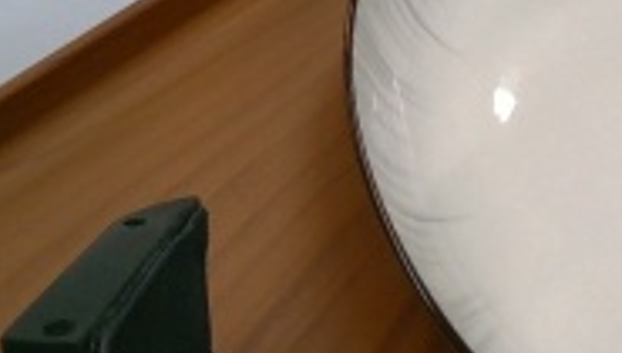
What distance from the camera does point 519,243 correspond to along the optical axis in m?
0.159

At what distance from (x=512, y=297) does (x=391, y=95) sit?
2.01 inches

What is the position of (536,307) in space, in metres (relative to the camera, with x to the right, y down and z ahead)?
(0.049, 0.028, 0.152)

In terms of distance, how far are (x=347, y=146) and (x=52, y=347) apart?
0.363 feet

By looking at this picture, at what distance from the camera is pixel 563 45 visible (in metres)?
0.185

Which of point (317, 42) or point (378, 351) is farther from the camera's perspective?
point (317, 42)

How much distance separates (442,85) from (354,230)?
0.041m

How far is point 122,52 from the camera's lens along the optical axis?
16.8 cm

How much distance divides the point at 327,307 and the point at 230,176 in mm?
36

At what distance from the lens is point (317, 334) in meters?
0.147

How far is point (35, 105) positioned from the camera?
158 mm

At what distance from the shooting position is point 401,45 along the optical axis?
0.166 meters

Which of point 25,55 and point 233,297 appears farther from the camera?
point 25,55

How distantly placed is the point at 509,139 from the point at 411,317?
0.050 metres

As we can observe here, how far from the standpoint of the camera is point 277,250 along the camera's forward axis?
15.5 centimetres

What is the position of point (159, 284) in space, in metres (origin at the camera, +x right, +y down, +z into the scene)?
(-0.017, 0.012, 0.084)

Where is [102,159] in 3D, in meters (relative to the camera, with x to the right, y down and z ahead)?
(-0.044, -0.003, 0.160)

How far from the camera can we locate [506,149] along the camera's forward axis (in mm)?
169

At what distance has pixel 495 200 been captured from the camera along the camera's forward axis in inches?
6.40

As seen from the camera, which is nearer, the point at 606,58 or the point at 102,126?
the point at 102,126
